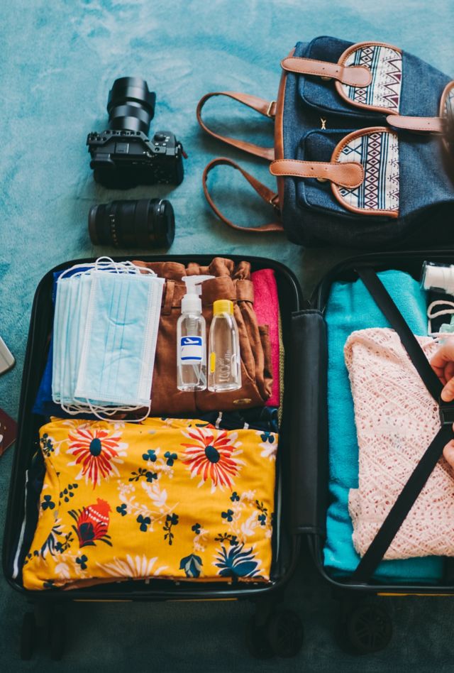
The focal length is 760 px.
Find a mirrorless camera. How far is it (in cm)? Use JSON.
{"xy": [133, 141], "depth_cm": 114.2}
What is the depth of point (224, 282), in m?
0.985
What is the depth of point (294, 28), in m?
1.290
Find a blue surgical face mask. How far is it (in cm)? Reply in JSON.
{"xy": [105, 338], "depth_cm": 97.4}
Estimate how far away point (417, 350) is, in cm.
94.4
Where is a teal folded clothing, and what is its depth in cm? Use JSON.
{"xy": [343, 428], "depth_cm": 96.5}
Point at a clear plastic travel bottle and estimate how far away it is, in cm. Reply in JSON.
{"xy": [191, 338], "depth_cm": 95.1}
